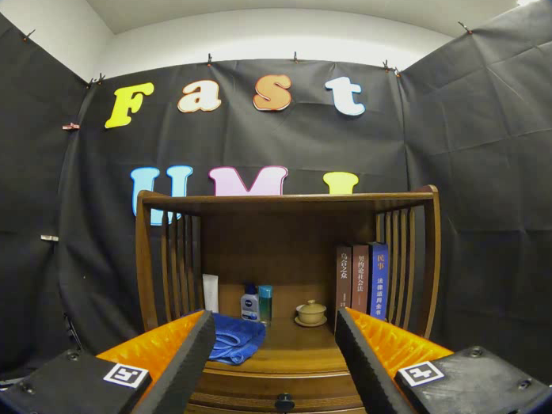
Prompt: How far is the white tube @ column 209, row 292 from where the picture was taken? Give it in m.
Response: 0.679 meters

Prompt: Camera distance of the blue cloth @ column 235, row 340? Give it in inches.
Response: 18.1 inches

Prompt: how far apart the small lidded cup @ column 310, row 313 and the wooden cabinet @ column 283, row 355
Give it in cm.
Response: 17.7 centimeters

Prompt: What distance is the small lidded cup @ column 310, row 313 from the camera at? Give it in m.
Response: 0.625 meters

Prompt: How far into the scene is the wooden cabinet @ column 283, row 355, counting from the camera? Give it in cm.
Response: 47.1 centimeters

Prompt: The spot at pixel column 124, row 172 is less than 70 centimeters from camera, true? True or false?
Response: false

